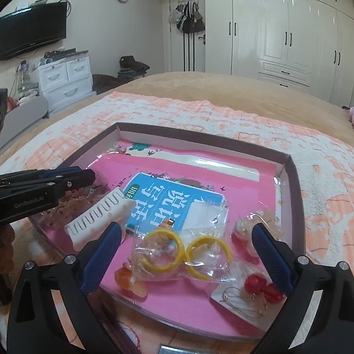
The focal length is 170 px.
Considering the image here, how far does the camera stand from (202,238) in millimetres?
122

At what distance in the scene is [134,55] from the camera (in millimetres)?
2006

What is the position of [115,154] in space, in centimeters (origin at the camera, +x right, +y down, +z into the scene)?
(-10.7, -3.9, 27.5)

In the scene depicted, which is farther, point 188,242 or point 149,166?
point 149,166

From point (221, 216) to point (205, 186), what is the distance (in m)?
0.059

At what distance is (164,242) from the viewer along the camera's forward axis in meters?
0.128

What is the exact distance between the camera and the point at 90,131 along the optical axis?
0.359 m

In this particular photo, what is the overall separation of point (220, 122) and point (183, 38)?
3.085m

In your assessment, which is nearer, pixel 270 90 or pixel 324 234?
pixel 324 234

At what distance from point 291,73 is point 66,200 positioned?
2.641 meters

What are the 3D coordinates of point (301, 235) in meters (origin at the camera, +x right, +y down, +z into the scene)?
(0.109, 0.052, 0.110)

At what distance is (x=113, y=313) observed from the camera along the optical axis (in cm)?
10.0

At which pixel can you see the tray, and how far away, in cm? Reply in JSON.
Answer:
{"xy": [293, 176], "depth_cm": 17.1}

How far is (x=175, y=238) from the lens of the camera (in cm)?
12.5

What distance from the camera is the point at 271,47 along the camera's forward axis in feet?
4.861

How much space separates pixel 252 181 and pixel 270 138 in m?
0.141

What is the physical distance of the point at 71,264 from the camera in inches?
2.38

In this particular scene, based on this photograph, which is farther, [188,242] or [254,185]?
[254,185]
